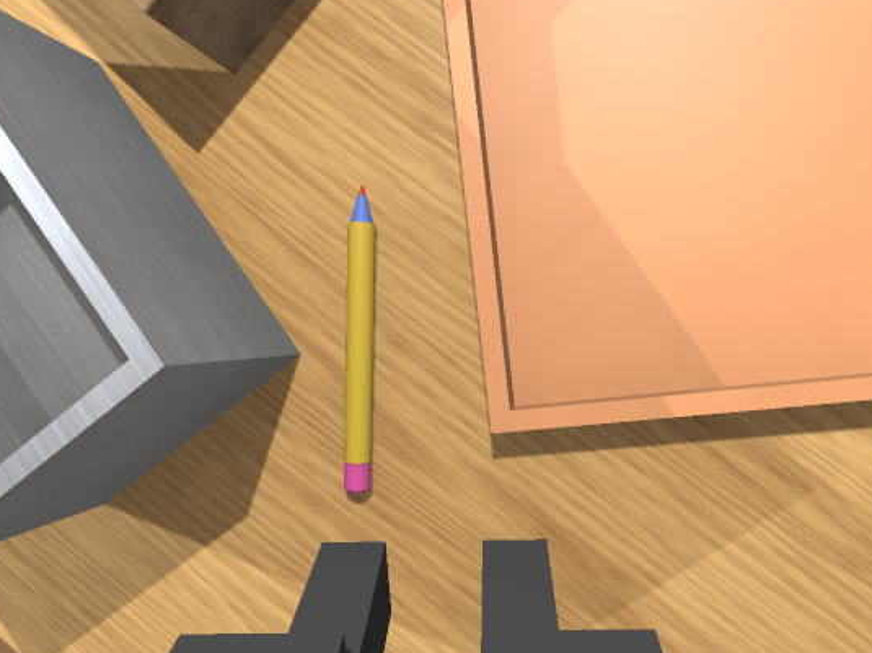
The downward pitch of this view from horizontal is 77 degrees.
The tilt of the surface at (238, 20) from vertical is 0 degrees.
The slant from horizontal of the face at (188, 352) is 90 degrees.
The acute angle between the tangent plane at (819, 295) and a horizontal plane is 0 degrees.
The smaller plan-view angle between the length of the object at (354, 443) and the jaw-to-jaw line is 87 degrees.
